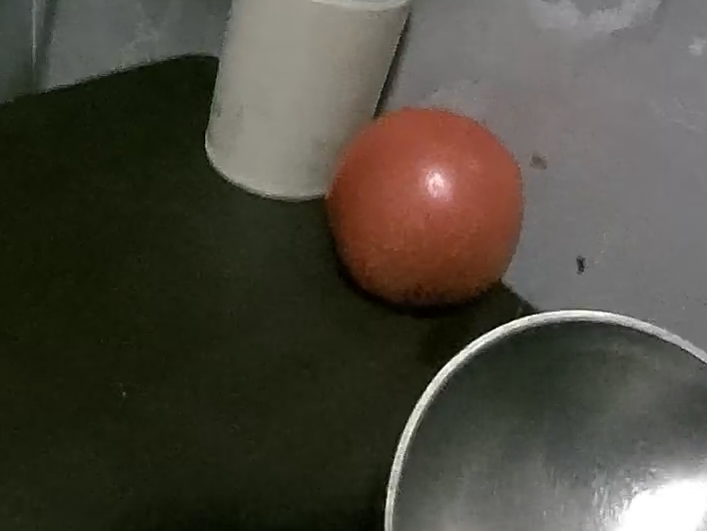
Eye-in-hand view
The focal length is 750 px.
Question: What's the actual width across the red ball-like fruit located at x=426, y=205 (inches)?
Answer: My estimate is 2.7 in.

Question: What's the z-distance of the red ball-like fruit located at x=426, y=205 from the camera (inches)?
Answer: It's about 9.3 in away.

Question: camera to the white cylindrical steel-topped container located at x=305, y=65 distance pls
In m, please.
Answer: I'd say 0.252 m.

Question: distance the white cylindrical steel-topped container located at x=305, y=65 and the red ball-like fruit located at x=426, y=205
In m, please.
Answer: Around 0.073 m, point to point.

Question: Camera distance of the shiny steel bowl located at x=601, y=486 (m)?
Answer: About 0.187 m.

